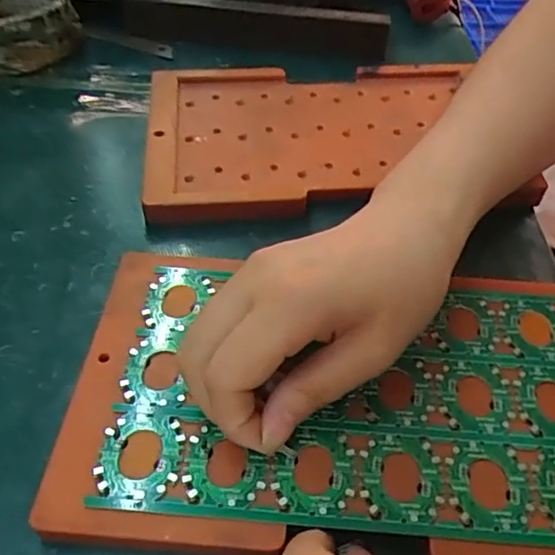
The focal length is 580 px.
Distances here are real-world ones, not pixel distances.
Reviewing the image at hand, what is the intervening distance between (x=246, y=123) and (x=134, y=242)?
0.376 ft

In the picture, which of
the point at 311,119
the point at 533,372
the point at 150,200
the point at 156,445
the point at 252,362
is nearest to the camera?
the point at 252,362

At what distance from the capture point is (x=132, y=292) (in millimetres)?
284

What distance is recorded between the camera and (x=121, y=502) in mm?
216

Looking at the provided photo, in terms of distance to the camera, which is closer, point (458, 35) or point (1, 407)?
point (1, 407)

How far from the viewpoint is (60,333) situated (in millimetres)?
285

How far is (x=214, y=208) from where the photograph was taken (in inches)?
13.03

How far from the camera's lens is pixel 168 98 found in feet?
1.28

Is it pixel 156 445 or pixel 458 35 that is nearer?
pixel 156 445

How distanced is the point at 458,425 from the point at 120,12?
1.322 ft

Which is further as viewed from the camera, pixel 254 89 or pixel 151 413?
pixel 254 89

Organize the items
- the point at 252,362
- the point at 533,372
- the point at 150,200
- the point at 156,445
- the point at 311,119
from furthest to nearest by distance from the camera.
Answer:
1. the point at 311,119
2. the point at 150,200
3. the point at 533,372
4. the point at 156,445
5. the point at 252,362

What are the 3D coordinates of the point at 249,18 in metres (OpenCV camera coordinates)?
(-0.022, -0.199, 0.449)

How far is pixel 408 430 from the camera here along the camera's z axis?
9.36 inches

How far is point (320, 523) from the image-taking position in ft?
0.70

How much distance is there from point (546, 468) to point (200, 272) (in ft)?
0.58

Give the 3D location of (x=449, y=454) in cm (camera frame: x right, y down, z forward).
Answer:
(7.0, 7.1, 23.1)

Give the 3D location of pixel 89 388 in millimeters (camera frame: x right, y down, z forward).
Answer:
(-81, 47, 249)

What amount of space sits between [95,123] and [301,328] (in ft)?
0.85

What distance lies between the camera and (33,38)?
1.367ft

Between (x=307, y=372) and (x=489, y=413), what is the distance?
8.5 cm

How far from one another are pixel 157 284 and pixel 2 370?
8.0cm

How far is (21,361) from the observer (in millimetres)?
273
